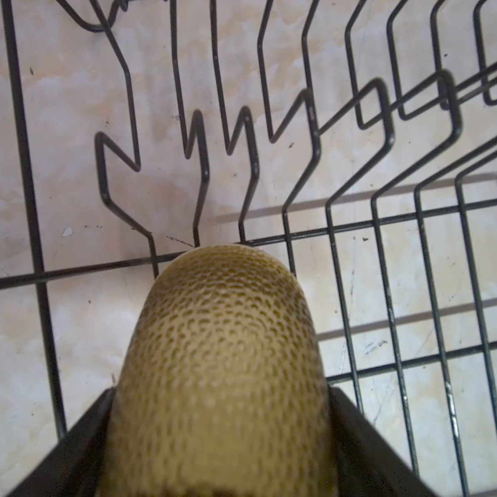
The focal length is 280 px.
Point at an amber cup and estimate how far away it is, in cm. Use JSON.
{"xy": [222, 365], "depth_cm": 6.6}
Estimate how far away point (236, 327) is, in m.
0.073
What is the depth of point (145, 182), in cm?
18.1
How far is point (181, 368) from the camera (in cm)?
6.7
